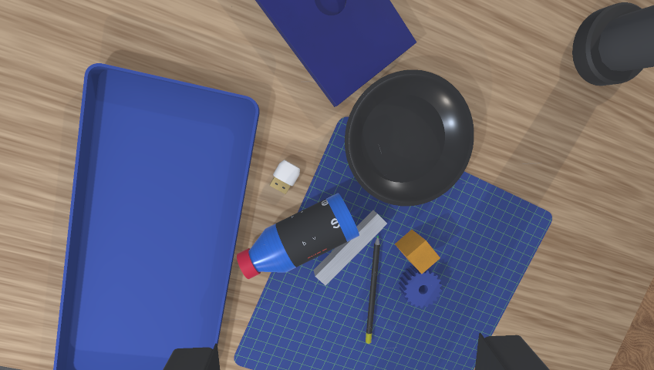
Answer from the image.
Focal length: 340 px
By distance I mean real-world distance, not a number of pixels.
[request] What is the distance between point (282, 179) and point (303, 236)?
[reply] Approximately 0.07 metres.
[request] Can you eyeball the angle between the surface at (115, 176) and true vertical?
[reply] Approximately 90 deg.
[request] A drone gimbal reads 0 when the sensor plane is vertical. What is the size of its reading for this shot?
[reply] Approximately 77 deg.
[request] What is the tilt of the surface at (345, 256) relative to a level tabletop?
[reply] Approximately 0 deg.
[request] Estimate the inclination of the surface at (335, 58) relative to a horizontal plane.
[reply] Approximately 0 deg.
